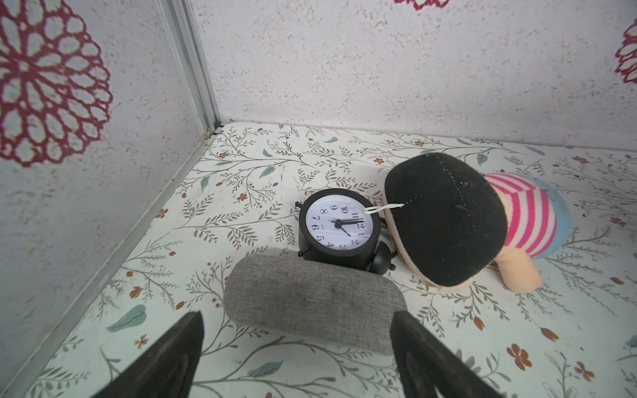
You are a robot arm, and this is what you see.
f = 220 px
Question: Are your fingers closer to the grey case at pixel <311, 297> or the black alarm clock at pixel <339, 224>?
Answer: grey case

Question: How far does the TCP still need to travel forward to reach the level of the striped doll at pixel <447, 220> (centimetres)? Leave out the unit.
Answer: 9.2

Question: Give the lateral move that would center the gripper on the striped doll at pixel <447, 220>. (Unit: centimetres)
Answer: right: 11.9

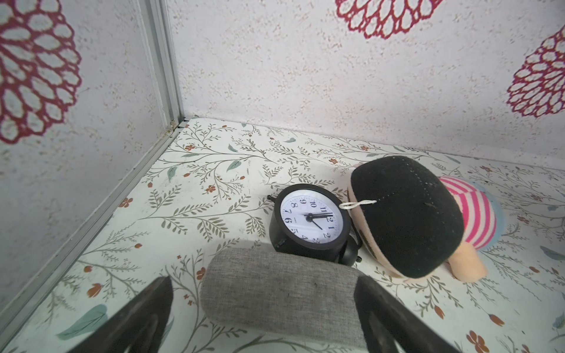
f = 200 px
Question: Are your fingers closer to the grey fabric case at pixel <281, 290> or the black alarm clock?
Answer: grey fabric case

Question: How far does the TCP still need to travel forward to reach the level of the doll (centimetres)? Leave out the unit.
Answer: 8.2

Question: Give the lateral move that would center the gripper on the doll. (Unit: centimetres)
Answer: right: 12.7

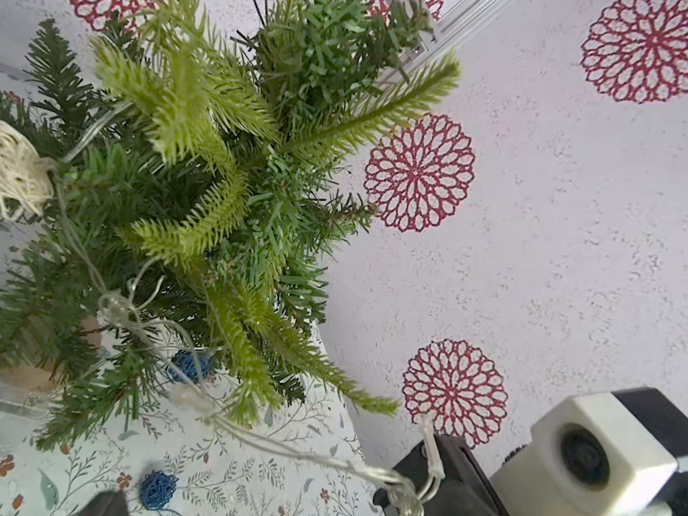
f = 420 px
Question: How far does the TCP still need to travel forward to reach the level of the cream ball (centimetres)? Leave out the unit.
Answer: 12.0

Question: Give the lateral move that would center the gripper on the cream ball. (Unit: centimetres)
Answer: left: 12.3

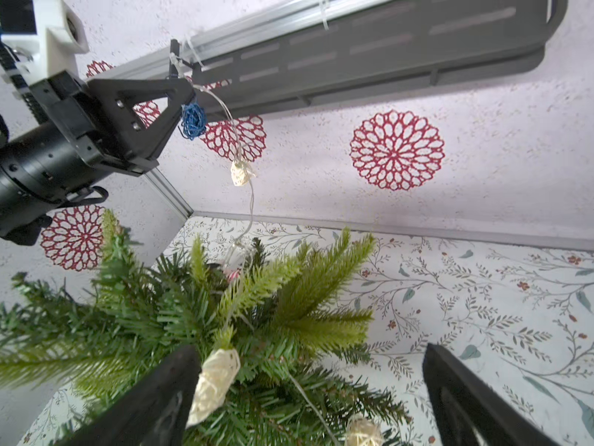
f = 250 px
Question: How far does the TCP still need to travel forward to reach the level of the blue ball at pixel <192, 119> (centimetres)? Leave out the unit.
Answer: 19.2

Question: Give the lateral move that would center the gripper on the blue ball at pixel <192, 119>. (Unit: centimetres)
Answer: left: 11.7

